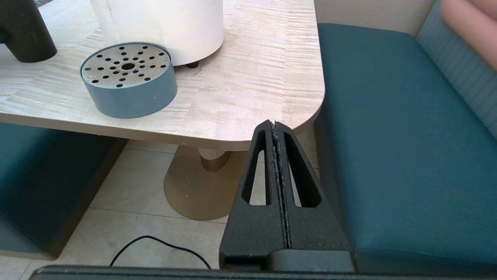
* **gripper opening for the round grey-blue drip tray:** 0.109 metres
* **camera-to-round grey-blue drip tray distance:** 0.332 metres
